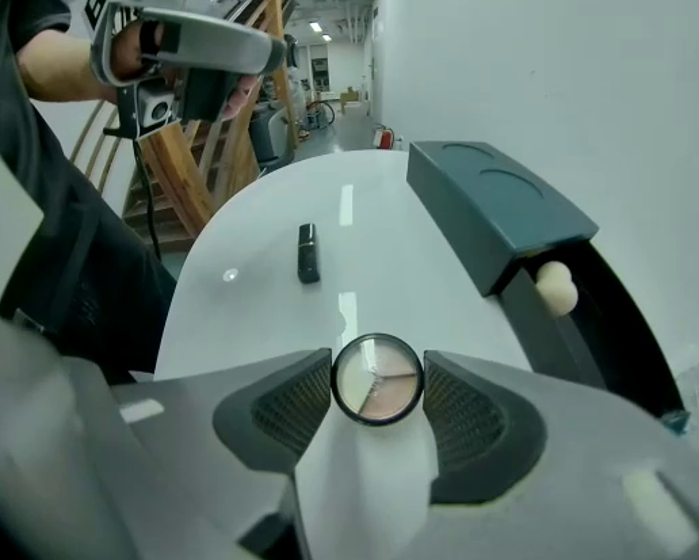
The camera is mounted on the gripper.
Camera-to-point at (386, 362) range (millimetres)?
116

Depth-wise, how much farther is the point at (560, 198) than the round compact at (375, 378) (millimetres)?
41

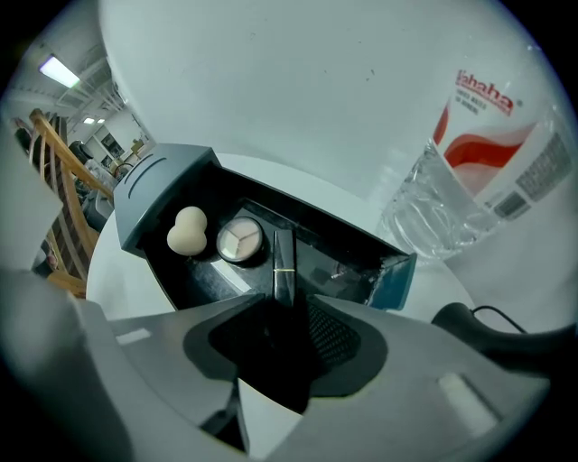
Camera-to-slim black makeup tube at (282, 266) range (millimetres)?
113

